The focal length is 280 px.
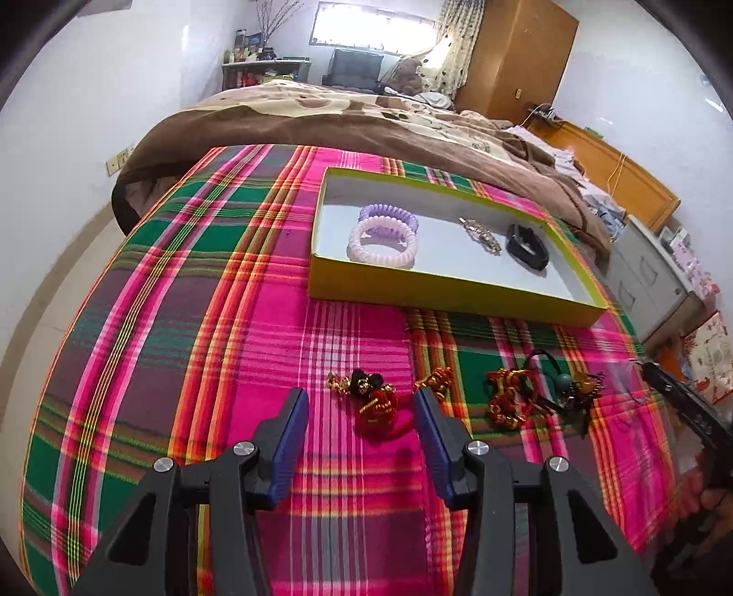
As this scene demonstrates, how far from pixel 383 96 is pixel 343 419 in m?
1.53

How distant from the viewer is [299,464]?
11.6cm

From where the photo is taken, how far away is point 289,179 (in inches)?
11.08

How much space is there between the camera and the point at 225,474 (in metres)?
0.06

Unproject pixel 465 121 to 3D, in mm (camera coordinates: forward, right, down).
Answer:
(1087, 512, -999)

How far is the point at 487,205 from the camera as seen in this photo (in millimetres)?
280

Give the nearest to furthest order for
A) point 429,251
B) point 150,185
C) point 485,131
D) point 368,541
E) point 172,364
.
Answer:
point 368,541 < point 172,364 < point 429,251 < point 150,185 < point 485,131

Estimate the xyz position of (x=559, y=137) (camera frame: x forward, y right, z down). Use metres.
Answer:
(1.316, 1.398, -1.309)

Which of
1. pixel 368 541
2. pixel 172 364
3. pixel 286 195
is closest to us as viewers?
pixel 368 541

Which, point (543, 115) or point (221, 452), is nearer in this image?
point (221, 452)

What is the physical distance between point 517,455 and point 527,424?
0.02 m

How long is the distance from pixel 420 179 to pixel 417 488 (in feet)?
1.19

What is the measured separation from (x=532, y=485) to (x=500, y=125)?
2383 millimetres

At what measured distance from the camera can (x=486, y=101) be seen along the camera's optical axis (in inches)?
61.49

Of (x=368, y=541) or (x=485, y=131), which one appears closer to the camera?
(x=368, y=541)

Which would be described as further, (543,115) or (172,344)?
(543,115)

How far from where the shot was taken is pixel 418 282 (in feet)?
0.55

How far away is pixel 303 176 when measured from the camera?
0.29 m

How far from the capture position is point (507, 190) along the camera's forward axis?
2.189ft

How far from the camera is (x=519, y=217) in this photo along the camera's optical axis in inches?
11.32

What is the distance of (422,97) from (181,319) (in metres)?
2.74

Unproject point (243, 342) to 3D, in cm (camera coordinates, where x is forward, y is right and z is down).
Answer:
(14.8, -6.8, 1.2)

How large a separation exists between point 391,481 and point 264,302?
4.98 inches
